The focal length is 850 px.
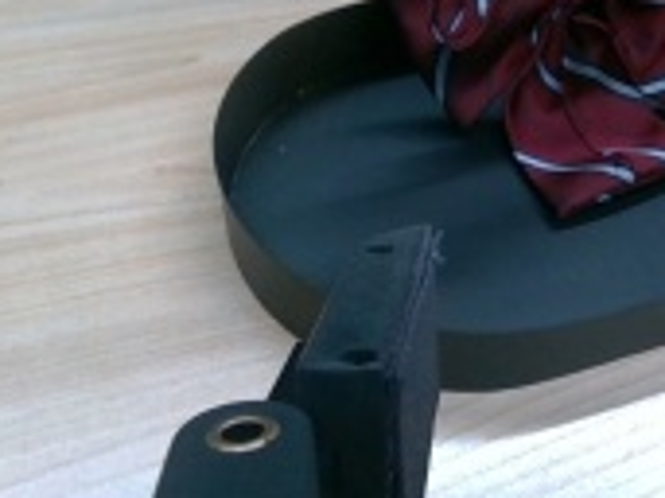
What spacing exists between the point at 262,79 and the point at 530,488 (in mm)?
163

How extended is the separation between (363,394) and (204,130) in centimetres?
24.7

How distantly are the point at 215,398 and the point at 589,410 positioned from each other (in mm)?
103

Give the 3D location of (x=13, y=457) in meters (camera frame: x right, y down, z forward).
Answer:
(-0.078, 0.052, 0.231)

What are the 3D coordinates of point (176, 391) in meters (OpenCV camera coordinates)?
(-0.041, 0.039, 0.242)

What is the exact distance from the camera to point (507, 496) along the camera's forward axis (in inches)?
8.51

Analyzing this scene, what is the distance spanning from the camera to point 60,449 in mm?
232

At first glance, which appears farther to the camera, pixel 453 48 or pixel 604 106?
pixel 604 106

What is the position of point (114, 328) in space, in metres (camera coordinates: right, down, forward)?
(-0.060, 0.023, 0.256)

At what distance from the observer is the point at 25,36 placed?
0.35m

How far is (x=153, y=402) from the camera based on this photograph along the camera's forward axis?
9.43 inches

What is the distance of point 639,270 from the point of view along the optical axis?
0.26m

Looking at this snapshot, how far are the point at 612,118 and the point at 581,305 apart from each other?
8.7 centimetres

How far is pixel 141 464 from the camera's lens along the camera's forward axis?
22.8 centimetres

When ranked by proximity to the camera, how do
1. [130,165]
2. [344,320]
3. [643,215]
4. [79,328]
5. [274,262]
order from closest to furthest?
[344,320]
[274,262]
[79,328]
[643,215]
[130,165]

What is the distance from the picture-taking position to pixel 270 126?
30.7 cm

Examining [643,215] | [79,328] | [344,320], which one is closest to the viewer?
[344,320]

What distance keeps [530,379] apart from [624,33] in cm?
13.4

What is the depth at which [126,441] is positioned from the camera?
0.23 m

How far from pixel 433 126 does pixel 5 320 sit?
15.0cm

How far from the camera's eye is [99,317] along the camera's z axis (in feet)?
0.85

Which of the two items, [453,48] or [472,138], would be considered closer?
[453,48]

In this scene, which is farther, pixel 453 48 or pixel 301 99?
pixel 301 99
